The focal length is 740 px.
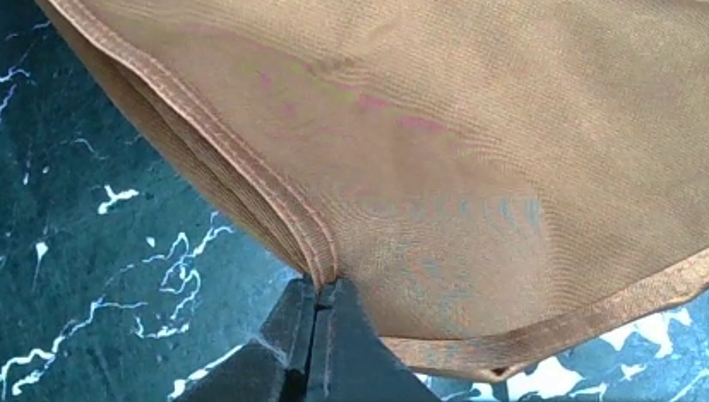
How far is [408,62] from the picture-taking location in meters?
0.22

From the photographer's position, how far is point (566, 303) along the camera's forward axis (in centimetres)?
21.0

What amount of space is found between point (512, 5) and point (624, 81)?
3.8 cm

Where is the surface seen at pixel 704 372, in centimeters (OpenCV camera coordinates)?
(10.1, 5.0, 21.3)

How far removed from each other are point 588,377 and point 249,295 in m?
0.11

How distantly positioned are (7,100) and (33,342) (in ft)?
0.29

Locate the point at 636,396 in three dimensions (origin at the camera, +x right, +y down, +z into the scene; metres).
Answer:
(0.083, 0.058, 0.218)

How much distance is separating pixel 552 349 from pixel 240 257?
10.3 centimetres

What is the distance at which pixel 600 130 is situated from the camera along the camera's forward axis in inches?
8.14

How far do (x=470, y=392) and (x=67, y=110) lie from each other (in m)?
0.17

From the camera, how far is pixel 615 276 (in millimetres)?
208

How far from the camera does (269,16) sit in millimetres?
220

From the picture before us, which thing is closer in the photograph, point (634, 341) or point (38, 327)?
point (634, 341)

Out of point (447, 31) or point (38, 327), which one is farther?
point (38, 327)

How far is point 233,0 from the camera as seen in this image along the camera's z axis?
0.727 feet

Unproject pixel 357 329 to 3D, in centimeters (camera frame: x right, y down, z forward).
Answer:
(0.0, 1.9, 11.1)

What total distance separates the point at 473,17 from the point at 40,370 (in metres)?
0.19

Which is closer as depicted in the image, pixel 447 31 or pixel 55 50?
pixel 447 31

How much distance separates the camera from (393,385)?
0.09 m

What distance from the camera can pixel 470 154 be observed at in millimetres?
212

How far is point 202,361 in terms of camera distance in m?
0.25
